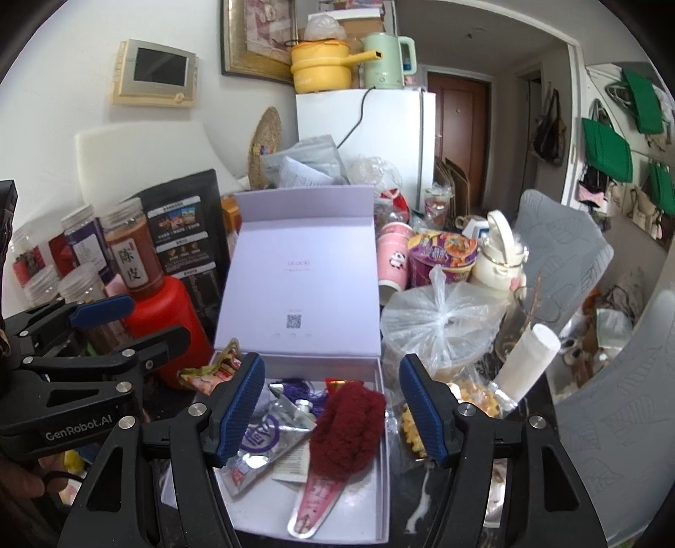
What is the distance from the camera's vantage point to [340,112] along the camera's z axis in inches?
30.26

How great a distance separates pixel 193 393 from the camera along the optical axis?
12.80 inches

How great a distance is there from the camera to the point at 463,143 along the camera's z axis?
2.89 meters

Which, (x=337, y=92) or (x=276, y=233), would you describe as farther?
(x=337, y=92)

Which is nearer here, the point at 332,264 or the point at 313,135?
the point at 332,264

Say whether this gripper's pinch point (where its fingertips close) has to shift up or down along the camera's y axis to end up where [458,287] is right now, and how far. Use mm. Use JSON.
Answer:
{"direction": "up", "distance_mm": 37}

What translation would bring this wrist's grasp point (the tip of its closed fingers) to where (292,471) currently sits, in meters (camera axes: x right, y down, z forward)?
(-0.043, 0.159, 0.095)

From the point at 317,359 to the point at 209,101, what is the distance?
26.70 inches

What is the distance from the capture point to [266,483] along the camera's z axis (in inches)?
8.84

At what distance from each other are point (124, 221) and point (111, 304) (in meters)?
0.13

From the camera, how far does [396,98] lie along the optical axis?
69.9 cm

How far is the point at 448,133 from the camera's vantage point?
9.466 feet

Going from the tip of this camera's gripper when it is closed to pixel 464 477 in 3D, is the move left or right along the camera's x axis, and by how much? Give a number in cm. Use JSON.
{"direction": "right", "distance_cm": 3.3}

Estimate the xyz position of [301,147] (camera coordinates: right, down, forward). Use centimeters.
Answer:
(-6.4, -29.9, 49.4)

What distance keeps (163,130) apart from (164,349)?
1.780ft

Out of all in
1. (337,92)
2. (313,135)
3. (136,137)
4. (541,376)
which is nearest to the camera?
(541,376)

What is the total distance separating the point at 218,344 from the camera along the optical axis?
327mm

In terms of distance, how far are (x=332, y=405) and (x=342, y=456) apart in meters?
0.06

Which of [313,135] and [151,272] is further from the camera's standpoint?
[313,135]

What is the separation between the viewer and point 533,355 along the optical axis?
8.81 inches

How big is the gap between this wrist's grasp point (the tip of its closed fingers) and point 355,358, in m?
0.19

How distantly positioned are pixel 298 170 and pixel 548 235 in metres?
0.66

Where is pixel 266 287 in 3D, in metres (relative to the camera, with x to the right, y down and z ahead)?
(-0.092, -0.001, 0.360)

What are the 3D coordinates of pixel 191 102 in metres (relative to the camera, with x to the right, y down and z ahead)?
(-0.327, -0.432, 0.424)

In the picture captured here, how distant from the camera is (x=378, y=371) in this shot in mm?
295

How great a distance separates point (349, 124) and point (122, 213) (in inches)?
32.01

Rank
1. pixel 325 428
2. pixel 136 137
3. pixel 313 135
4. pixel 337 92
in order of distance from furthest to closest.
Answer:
1. pixel 313 135
2. pixel 337 92
3. pixel 136 137
4. pixel 325 428
